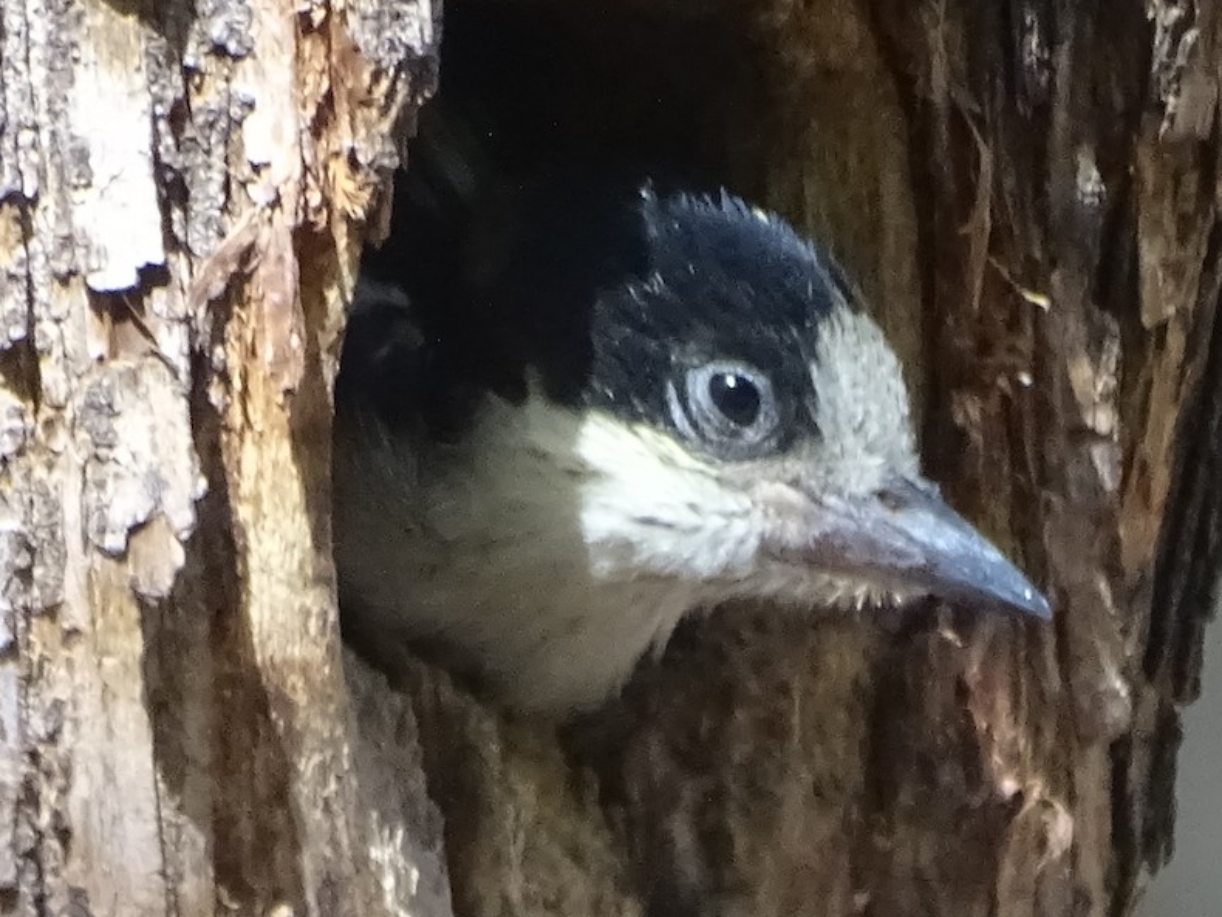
[request] Where along the depth axis is the woodpecker, counting from the camera? (in m)
[reply] approximately 0.254 meters
[request] Given the spot at 554,286 and the spot at 327,817, return the one farther from the camera.
[reply] the spot at 554,286
[request] What's the distance to the spot at 14,200 from the camera position? (in m)
[reply] approximately 0.214 meters
[request] Please give distance of the spot at 206,170 from the woodpecker near 624,441. (in m)
[reply] approximately 0.054 meters
[request] Calculate the distance from the spot at 14,200 to the spot at 327,817. (in m)
[reply] approximately 0.054 meters
